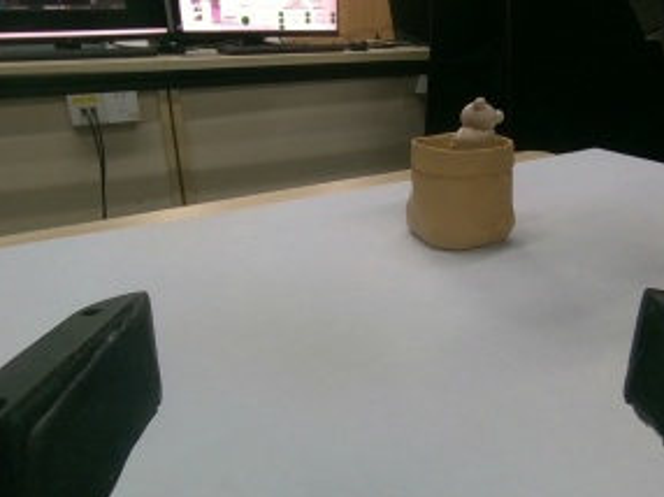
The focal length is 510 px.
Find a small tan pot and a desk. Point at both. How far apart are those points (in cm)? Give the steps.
Small tan pot: pixel (458, 189), depth: about 36.7 cm
Desk: pixel (279, 135), depth: about 158.4 cm
Offset in the image plane: about 47.7 cm
Depth offset = 158.4 - 36.7 = 121.7 cm
Distance = sqrt(offset in the image plane^2 + depth offset^2) = sqrt(47.7^2 + 121.7^2) = 130.7 cm
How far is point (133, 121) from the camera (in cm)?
137.7
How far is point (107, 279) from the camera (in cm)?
34.6
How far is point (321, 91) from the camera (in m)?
1.58
